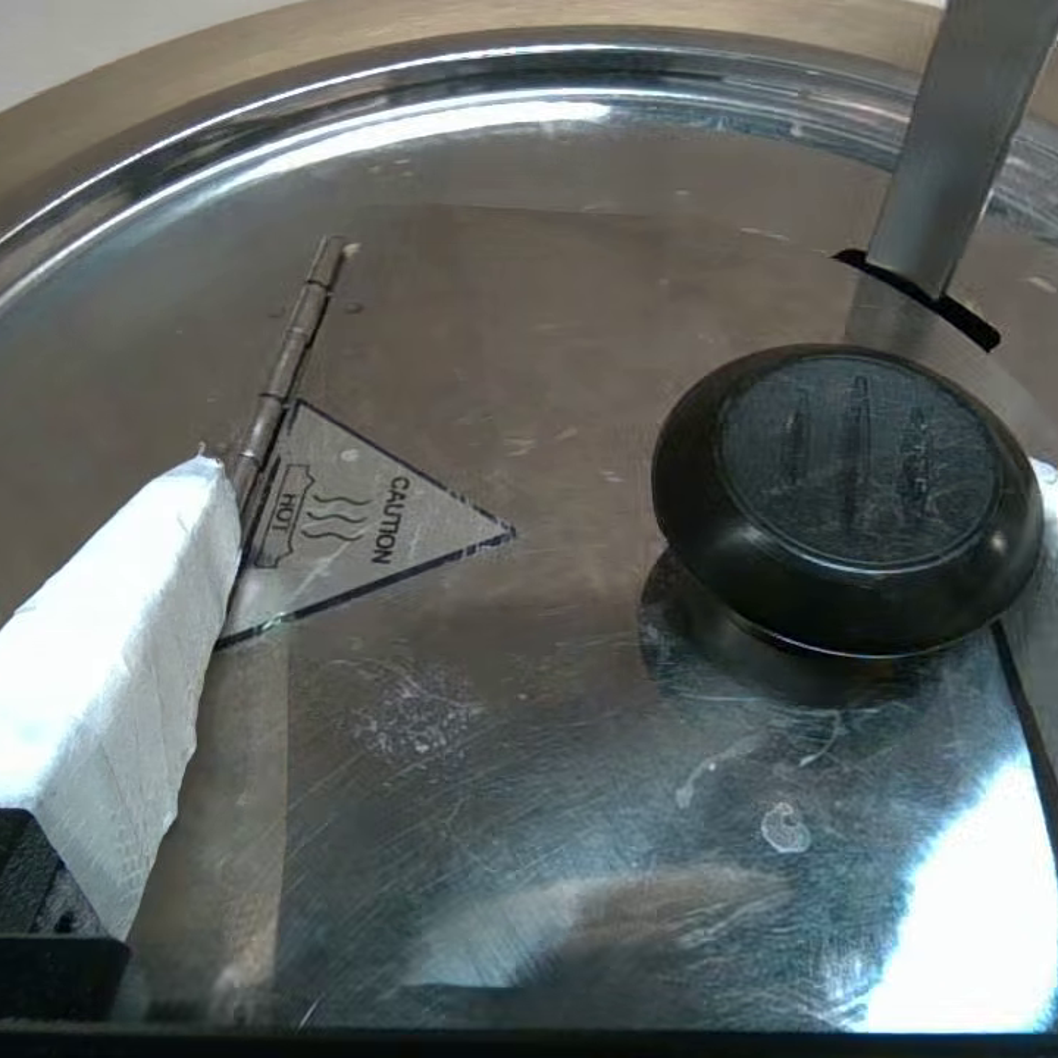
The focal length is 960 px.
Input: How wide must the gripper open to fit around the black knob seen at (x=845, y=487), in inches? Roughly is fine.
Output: 2 inches
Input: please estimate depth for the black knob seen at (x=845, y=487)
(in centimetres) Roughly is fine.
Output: 11 centimetres
